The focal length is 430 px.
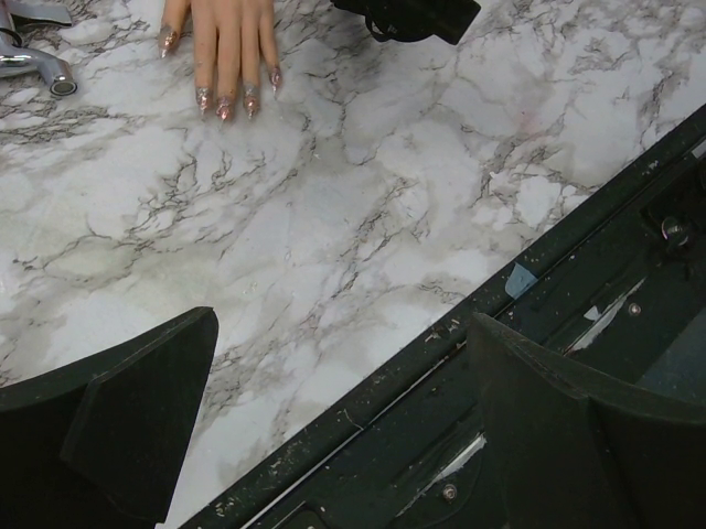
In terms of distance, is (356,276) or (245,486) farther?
(356,276)

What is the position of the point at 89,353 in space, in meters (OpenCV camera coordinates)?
(-0.188, 0.059, 0.302)

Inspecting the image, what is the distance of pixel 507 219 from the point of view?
39.7cm

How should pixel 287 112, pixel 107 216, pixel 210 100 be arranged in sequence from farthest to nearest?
pixel 287 112, pixel 210 100, pixel 107 216

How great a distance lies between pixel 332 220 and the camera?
0.361 m

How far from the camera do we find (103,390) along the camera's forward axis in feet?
0.278

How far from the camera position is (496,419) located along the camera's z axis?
0.376 ft

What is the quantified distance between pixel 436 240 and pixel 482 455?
7.05 inches

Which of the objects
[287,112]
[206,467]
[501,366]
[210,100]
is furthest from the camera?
[287,112]

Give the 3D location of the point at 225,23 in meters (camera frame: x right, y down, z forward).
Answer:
(-0.108, -0.203, 0.353)

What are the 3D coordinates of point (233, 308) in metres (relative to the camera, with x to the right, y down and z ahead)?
(-0.094, 0.029, 0.329)

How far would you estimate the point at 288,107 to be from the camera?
37.7 cm

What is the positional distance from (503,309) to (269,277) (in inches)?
8.00

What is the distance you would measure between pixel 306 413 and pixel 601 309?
282 millimetres

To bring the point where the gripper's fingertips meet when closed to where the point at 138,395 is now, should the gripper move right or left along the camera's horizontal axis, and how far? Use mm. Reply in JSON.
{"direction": "left", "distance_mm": 43}

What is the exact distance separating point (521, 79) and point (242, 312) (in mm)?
358

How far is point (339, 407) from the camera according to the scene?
0.332 m

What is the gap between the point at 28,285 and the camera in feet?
0.997

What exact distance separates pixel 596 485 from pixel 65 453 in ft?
0.290

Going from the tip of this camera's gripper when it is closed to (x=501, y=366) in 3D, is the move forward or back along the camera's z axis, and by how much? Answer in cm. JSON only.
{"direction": "back", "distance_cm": 3.8}

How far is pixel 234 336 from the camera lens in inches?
12.78

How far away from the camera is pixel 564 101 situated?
443 mm

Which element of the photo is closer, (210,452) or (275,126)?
(210,452)

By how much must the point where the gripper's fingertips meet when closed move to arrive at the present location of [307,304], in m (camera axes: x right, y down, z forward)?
(-0.032, 0.009, 0.192)

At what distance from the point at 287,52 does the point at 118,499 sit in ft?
1.273

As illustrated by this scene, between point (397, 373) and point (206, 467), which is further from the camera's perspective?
point (397, 373)

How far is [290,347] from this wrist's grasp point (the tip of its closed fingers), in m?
0.192
